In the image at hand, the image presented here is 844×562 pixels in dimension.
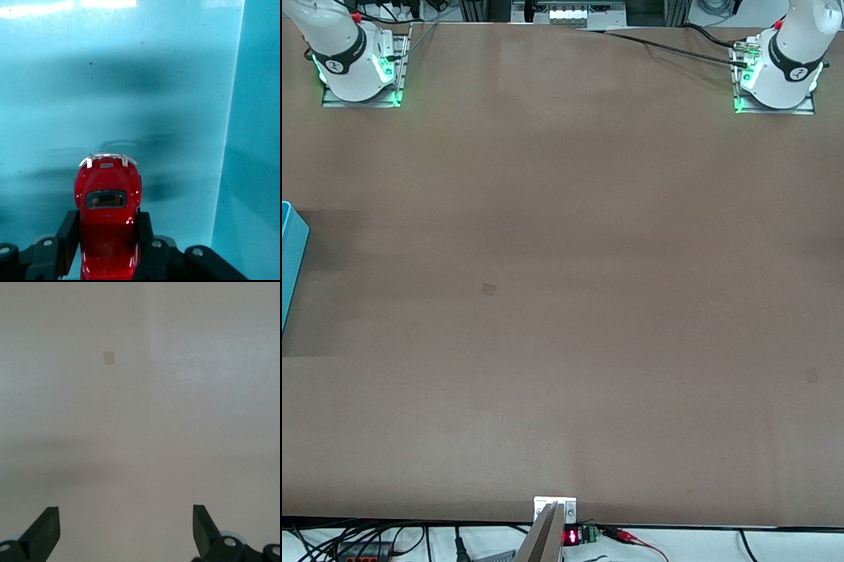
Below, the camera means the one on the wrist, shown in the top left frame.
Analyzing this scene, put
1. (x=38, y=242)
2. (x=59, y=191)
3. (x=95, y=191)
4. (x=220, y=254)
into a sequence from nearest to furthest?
(x=38, y=242) → (x=95, y=191) → (x=59, y=191) → (x=220, y=254)

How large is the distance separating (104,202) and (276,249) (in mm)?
122

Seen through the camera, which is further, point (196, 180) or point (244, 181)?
point (196, 180)

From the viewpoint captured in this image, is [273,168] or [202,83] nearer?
[273,168]

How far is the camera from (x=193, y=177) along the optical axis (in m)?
0.221

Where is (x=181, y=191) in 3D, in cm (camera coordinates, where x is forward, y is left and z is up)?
(22.5, -3.9, -4.9)

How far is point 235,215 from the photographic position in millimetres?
206

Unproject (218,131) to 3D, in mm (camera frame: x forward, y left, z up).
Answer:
(207, -68, 7)

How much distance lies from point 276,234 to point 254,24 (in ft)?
0.472

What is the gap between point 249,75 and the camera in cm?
17.3

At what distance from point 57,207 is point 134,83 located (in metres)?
0.133

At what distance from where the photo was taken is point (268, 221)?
167mm

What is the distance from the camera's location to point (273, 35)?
149 millimetres

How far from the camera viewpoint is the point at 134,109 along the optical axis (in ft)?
0.616

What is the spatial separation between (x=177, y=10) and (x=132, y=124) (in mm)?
89

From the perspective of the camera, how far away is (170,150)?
20.7 cm

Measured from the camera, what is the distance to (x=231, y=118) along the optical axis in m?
0.199

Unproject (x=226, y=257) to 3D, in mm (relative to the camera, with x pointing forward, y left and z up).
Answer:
(228, -83, -114)

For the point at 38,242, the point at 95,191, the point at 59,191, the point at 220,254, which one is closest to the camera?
the point at 38,242

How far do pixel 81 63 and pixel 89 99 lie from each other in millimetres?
27

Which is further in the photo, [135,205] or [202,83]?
[202,83]

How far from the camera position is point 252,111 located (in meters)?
0.174

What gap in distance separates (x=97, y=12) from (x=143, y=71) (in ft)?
0.169
